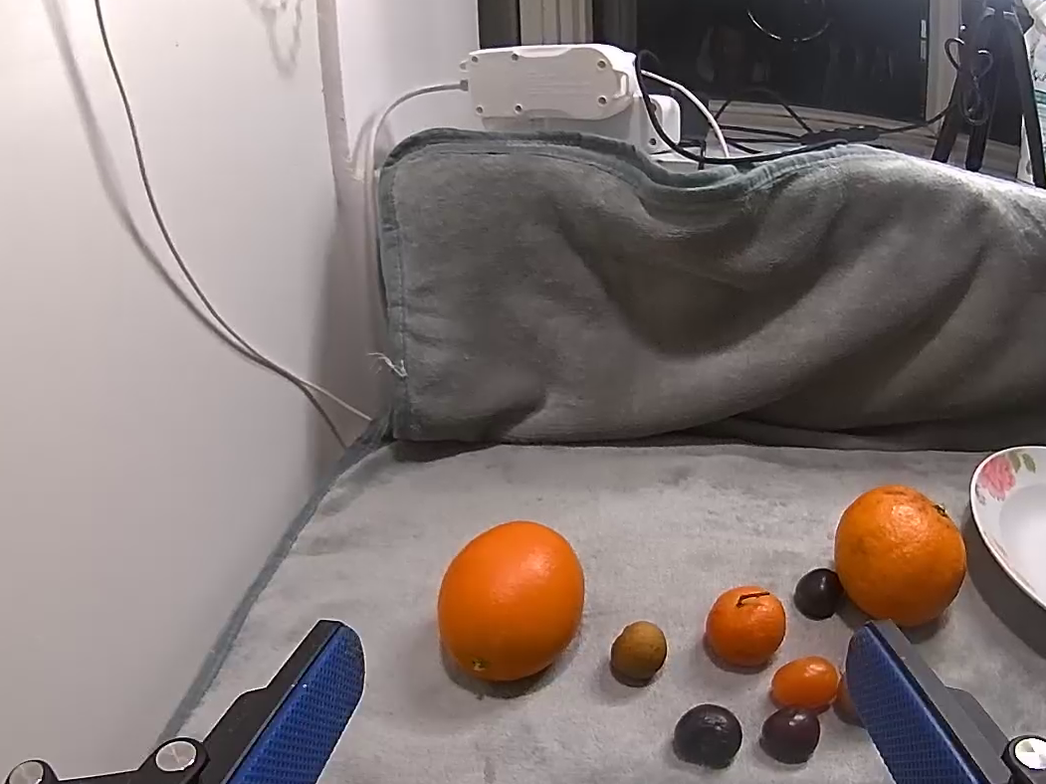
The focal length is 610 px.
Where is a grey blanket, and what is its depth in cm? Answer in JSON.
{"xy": [569, 288], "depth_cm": 38.4}
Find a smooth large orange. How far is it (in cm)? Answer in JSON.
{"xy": [509, 607], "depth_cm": 24.1}
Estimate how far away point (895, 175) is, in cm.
32.3
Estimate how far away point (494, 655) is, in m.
0.24
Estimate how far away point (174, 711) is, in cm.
23.0
